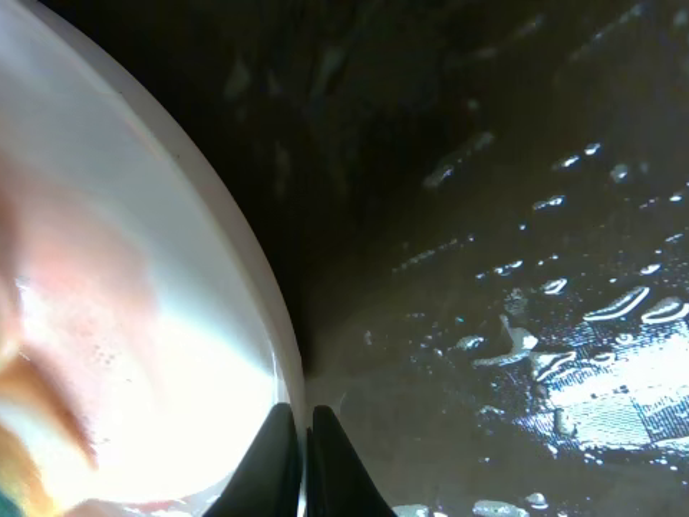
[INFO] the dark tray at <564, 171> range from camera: 7.4cm
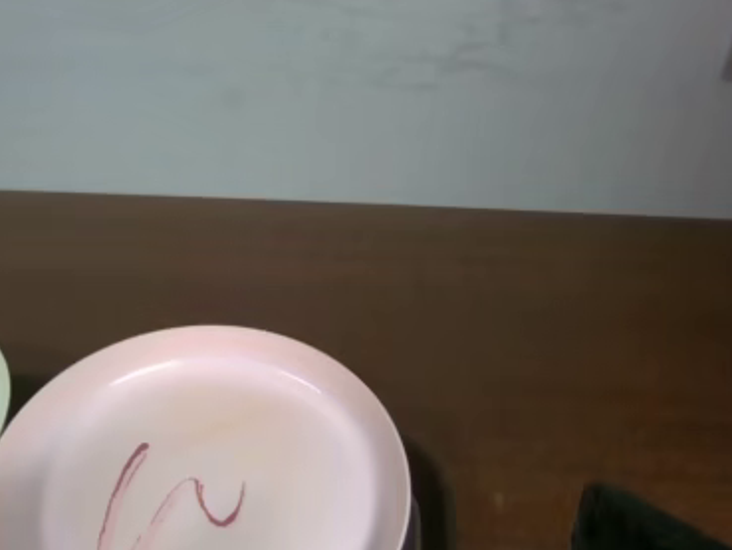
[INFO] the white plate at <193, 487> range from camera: 28.4cm
